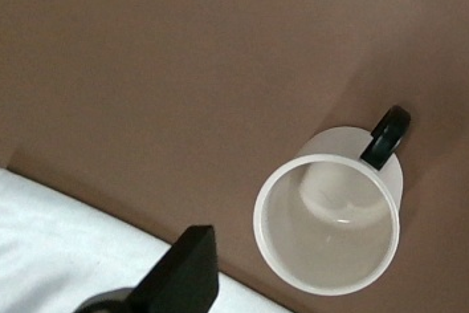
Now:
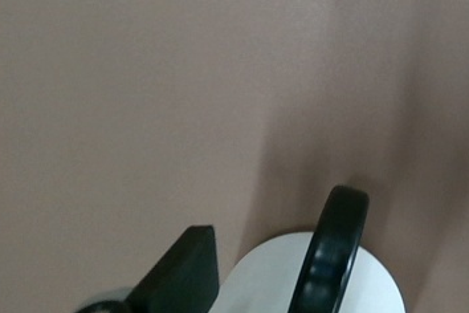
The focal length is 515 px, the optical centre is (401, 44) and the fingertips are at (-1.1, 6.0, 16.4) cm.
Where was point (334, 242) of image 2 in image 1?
[394, 127]
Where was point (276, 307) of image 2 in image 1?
[355, 149]
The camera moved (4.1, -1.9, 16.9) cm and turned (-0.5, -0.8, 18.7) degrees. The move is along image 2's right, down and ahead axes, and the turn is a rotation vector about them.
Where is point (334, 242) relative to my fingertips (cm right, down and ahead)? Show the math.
Match in image 1: (394, 127)
Lens distortion: small
With the camera's turn undone = (394, 127) rotated by (0.5, 0.8, -18.7) degrees = (427, 119)
Parallax in y = 119 - 242 = -123 px
Pixels from centre = 119 - 44 = 75 px
Depth = (focal length · move down - pixels from centre · move ahead) / parallax = (515 · (-1.9) - 75 · 16.9) / (-123) = (-978.5 - 1267.5) / (-123) = -2246 / (-123) = 18.3 cm
Right of the camera = (x - centre x) · depth / focal length = (334 - 401) · 18.3 / 515 = -2.4 cm
Down from the camera = (y - centre y) · depth / focal length = (242 - 44) · 18.3 / 515 = 7.0 cm
Offset = (right, down, depth) - fingertips = (-2.4, 7.0, 18.3) - (-1.1, 6.0, 16.4) = (-1.3, 1.0, 1.9) cm
Between the fingers? no
